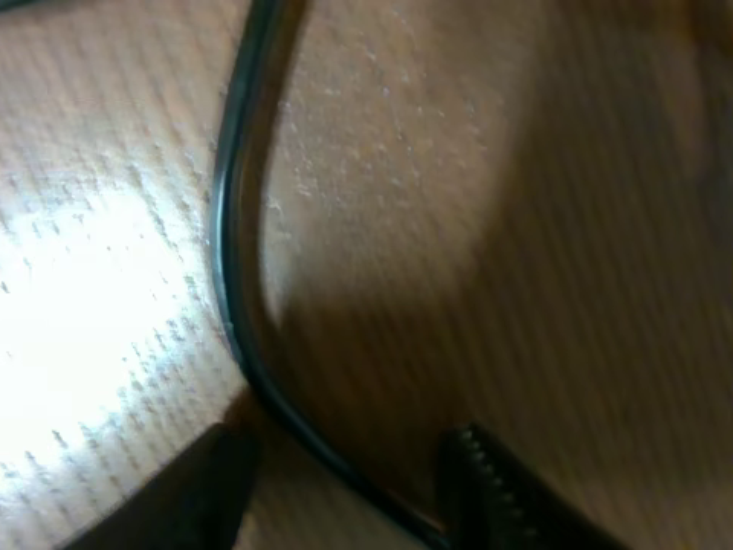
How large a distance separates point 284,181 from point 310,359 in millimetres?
33

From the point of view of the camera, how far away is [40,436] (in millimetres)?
90

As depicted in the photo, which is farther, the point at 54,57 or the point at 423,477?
the point at 423,477

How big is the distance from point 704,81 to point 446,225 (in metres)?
0.05

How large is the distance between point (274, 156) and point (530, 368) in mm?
62

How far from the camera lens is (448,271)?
0.09 meters

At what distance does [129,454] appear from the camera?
93 mm

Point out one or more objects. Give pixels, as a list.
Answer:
- black cable (228, 229)

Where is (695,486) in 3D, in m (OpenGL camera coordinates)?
(0.068, -0.044, -0.105)

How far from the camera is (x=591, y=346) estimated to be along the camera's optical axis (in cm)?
9.6

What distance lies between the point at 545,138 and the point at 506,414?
5.2 centimetres

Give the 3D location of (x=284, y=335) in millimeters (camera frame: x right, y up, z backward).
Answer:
(-15, -11, -90)

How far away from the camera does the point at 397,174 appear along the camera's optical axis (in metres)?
0.09

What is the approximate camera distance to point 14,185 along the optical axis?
81 millimetres

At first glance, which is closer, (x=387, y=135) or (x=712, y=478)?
(x=387, y=135)

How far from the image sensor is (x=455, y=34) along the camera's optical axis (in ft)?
0.27

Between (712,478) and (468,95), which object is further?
(712,478)

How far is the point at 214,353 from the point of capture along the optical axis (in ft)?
0.29
